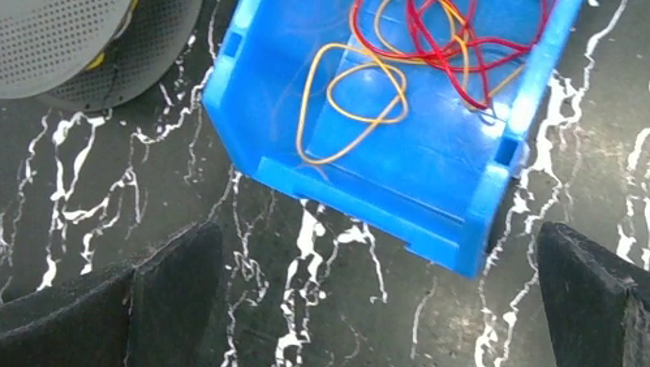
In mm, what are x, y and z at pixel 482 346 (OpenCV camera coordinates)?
(97, 101, 341)

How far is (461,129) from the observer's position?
343 millimetres

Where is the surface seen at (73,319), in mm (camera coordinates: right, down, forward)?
(-37, 20, 91)

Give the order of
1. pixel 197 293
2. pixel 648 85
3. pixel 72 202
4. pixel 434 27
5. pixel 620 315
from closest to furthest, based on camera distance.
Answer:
pixel 620 315, pixel 197 293, pixel 648 85, pixel 434 27, pixel 72 202

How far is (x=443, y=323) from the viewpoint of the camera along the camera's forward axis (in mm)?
350

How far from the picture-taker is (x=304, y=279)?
387 millimetres

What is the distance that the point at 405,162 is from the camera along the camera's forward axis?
14.05 inches

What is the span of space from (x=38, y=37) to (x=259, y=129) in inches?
6.78

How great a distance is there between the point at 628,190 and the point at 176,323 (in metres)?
0.280

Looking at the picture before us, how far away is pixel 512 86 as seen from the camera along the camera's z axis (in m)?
0.330

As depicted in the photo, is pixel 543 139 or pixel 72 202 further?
pixel 72 202

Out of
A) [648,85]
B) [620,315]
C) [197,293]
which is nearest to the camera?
[620,315]

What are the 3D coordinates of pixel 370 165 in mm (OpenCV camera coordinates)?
(30, -12, 365)

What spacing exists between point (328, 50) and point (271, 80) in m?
0.056

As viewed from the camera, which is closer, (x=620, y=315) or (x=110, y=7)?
(x=620, y=315)

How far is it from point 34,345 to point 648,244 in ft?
1.042

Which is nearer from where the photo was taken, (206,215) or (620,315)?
(620,315)

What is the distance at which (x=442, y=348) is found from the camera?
350 millimetres

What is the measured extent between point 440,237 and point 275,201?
138 millimetres

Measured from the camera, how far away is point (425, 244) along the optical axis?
299mm

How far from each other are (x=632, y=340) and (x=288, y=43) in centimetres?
26.0

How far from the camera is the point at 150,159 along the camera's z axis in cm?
43.4

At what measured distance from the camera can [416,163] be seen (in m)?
0.354
